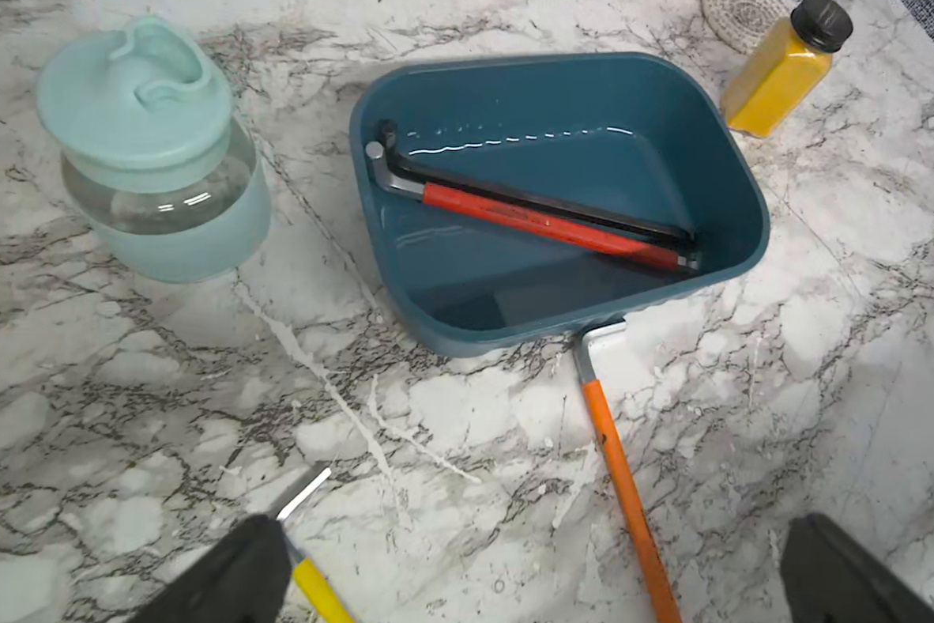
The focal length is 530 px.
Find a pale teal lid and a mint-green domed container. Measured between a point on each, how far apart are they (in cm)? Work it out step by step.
Pale teal lid: pixel (133, 96), depth ≈ 20.7 cm
Mint-green domed container: pixel (164, 181), depth ≈ 21.9 cm
Offset across the image ≈ 3.1 cm
Depth offset = 21.9 - 20.7 = 1.2 cm
Total distance = √(offset across the image² + depth offset²) = √(3.1² + 1.2²) = 3.3 cm
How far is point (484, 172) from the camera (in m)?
0.358
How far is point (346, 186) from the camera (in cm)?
33.2
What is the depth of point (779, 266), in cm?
39.9
